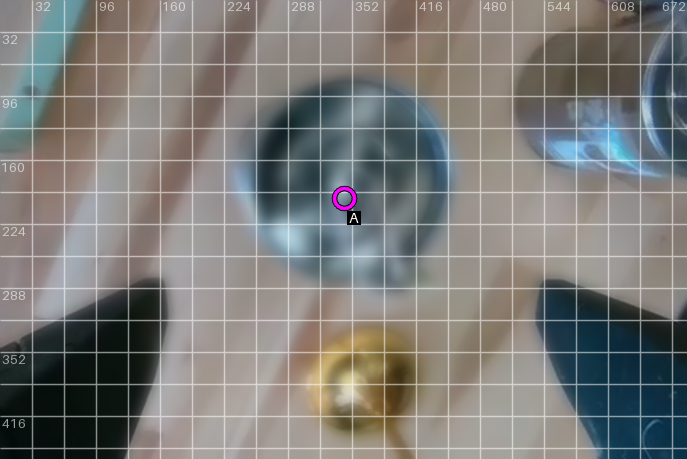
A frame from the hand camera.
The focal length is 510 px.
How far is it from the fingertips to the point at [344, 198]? 8.0cm
